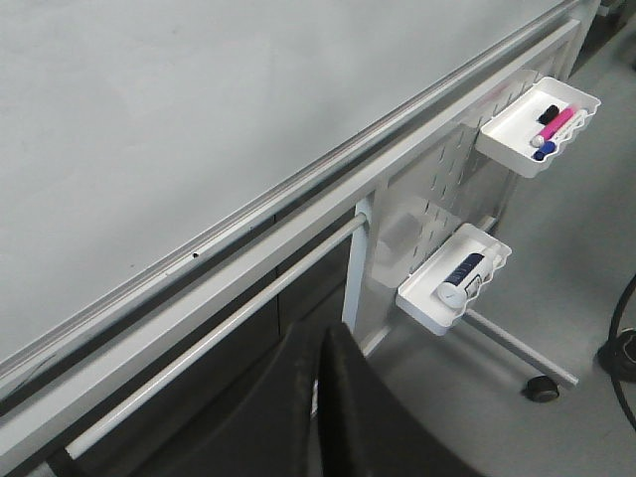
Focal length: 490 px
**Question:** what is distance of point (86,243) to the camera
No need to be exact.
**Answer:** 224 mm

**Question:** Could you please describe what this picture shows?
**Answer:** A whiteboard with a metal ledge runs across the view, with two small white trays attached below it holding markers and a whiteboard eraser, above a grey floor.

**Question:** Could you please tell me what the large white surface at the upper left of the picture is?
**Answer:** A whiteboard

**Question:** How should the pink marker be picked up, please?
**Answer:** Grip it gently around its barrel and lift it straight out of the tray.

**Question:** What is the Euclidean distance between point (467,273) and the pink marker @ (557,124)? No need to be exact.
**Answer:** 231 mm

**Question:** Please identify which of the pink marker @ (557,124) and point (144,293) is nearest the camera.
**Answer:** point (144,293)

